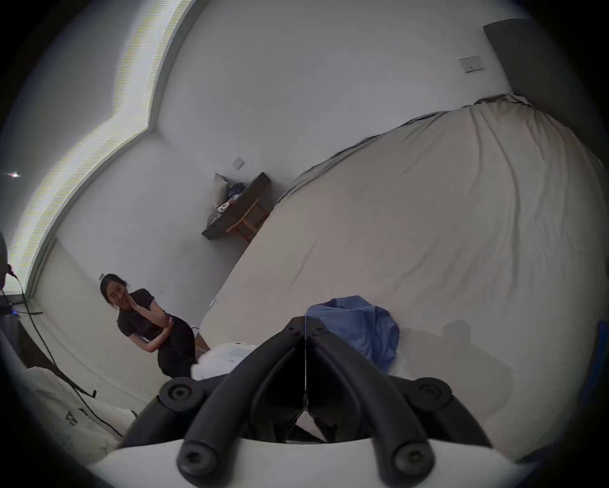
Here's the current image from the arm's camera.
How far back from the lens is the surface at (286, 272) (m)? Round it. Answer: 0.67 m
How far does the camera sit from the surface at (211, 216) (m)? Round it. Answer: 1.76 m
Range to the surface at (325, 145) (m)? Round it. Answer: 1.28 m
What's the distance to the surface at (251, 107) from the camera position (m)? Round it. Answer: 1.16 m
For the log: distance between the surface at (211, 216) and the surface at (251, 107) (m)? Round it. Answer: 1.17 m
In this image, which is closer: the surface at (284, 220) or the surface at (440, 174)? Answer: the surface at (440, 174)
